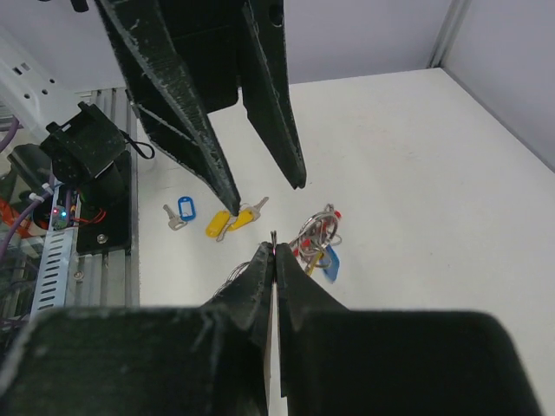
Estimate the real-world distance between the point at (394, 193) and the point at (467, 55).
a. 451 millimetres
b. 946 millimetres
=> a
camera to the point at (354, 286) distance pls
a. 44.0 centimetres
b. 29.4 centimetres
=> a
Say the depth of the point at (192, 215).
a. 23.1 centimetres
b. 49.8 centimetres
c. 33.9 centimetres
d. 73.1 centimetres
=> b
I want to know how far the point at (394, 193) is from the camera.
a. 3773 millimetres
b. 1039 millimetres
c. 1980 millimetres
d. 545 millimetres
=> d
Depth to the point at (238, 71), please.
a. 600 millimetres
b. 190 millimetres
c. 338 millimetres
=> b
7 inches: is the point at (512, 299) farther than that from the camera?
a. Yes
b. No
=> a
